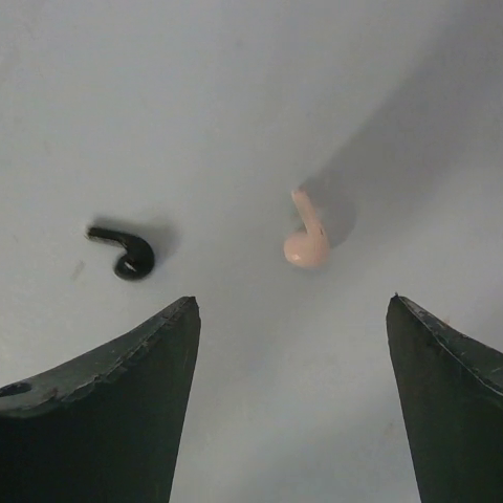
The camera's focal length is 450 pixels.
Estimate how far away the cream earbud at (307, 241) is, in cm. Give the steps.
Real span ≈ 2.7 cm
Edge pixels: (303, 267), (313, 205)
Span in pixels = sqrt((313 - 303)^2 + (267 - 205)^2) = 63 px
Distance = focal length * real span / span in pixels = 450 * 2.7 / 63 = 19.3 cm
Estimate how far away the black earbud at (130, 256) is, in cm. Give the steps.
Real span ≈ 2.4 cm
Edge pixels: (109, 229), (145, 276)
Span in pixels = sqrt((145 - 109)^2 + (276 - 229)^2) = 59 px
Distance = focal length * real span / span in pixels = 450 * 2.4 / 59 = 18.3 cm
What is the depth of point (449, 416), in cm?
9.1
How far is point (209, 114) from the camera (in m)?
0.178
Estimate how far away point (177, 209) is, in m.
0.187
